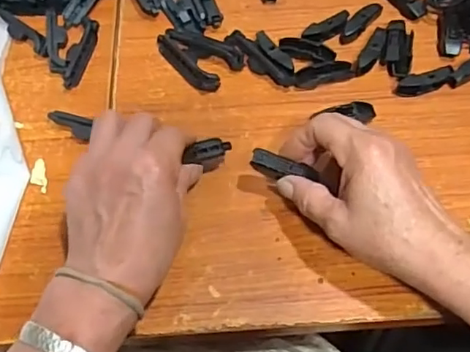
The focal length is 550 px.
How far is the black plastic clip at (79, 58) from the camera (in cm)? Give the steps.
Endpoints: (95, 20), (64, 87)
Physical span: about 6.6 cm
Span in pixels = sqrt((95 - 64)^2 + (87 - 20)^2) = 74 px
Depth = focal length * physical span / span in pixels = 550 * 6.6 / 74 = 49.1 cm
